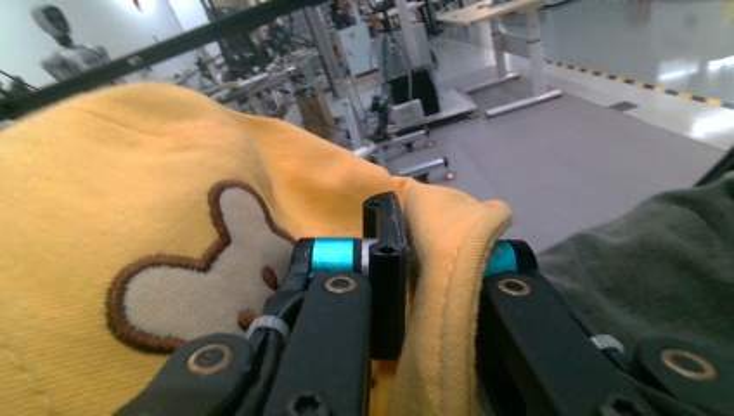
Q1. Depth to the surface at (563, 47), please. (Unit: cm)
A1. 333.5cm

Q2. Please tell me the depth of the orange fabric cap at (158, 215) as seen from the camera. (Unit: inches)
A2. 4.7in

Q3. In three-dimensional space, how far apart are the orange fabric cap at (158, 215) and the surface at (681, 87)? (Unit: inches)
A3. 111.0in

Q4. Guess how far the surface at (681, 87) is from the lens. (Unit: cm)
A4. 212.6cm

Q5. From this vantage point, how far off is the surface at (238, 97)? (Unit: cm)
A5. 198.5cm

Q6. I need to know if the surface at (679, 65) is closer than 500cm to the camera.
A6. Yes

